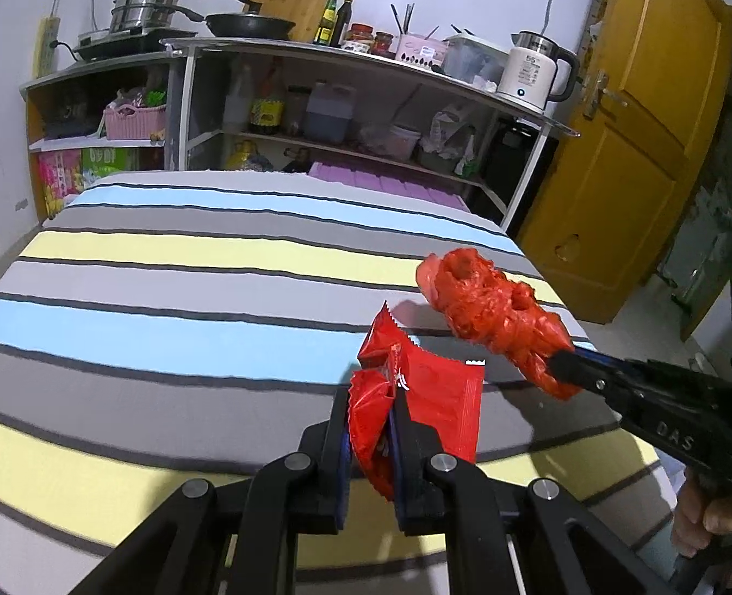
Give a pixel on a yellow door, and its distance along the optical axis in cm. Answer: 638,147, 83.2 centimeters
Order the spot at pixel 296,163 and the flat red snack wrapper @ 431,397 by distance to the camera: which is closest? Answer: flat red snack wrapper @ 431,397
